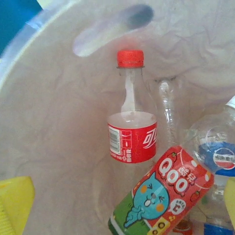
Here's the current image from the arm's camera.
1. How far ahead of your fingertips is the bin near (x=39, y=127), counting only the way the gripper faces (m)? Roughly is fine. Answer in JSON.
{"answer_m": 0.09}
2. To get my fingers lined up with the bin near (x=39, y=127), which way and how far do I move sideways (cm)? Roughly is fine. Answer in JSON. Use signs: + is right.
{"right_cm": -8}
